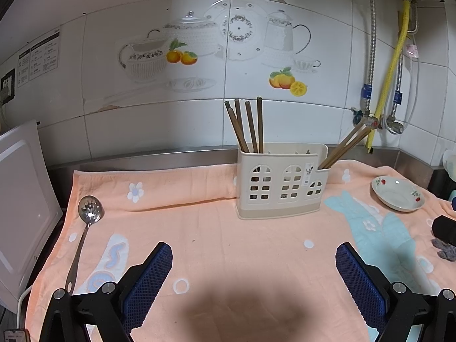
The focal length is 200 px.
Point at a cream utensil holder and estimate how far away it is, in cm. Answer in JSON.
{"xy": [281, 184], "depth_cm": 38.7}
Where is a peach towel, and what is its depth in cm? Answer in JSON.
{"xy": [238, 270], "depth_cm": 29.7}
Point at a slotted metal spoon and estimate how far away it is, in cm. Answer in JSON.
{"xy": [89, 221], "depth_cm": 33.6}
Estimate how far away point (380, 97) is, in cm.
48.6
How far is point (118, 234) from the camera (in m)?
0.331
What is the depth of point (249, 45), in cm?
35.8
